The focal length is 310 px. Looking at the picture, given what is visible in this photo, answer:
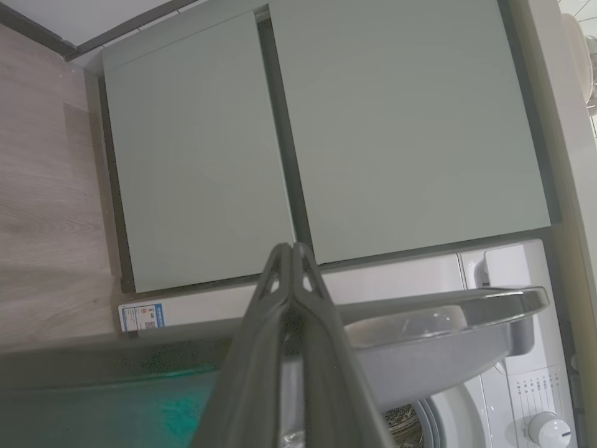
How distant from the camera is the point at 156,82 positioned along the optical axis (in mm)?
655

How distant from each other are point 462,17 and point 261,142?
15.68 inches

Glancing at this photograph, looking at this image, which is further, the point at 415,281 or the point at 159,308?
the point at 159,308

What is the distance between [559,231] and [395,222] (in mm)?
243

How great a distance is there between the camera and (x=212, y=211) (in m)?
0.61

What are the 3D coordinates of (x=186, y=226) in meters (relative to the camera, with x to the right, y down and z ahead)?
(-0.230, 0.005, 0.624)

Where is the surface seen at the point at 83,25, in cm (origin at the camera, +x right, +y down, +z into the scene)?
(-48.2, -44.6, 64.8)

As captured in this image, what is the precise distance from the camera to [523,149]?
0.46 meters

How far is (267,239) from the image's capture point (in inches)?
22.51

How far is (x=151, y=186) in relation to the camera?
65.2 cm

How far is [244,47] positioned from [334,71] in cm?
19.7

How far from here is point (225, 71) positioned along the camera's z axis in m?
0.60

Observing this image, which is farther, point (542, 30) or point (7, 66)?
point (7, 66)

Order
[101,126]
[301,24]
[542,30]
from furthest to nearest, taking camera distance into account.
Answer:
[101,126], [301,24], [542,30]

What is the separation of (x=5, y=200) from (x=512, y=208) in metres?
0.87

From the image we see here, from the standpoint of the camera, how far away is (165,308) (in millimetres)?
637

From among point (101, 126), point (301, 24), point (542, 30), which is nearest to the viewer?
point (542, 30)

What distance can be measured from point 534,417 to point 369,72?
2.026 feet

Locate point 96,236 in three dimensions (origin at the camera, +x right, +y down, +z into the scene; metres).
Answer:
(-0.472, 0.028, 0.707)

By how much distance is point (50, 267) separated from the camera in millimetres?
595

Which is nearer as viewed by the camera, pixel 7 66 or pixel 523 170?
pixel 523 170

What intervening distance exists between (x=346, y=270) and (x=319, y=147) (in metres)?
0.22

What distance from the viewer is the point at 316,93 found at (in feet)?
1.79
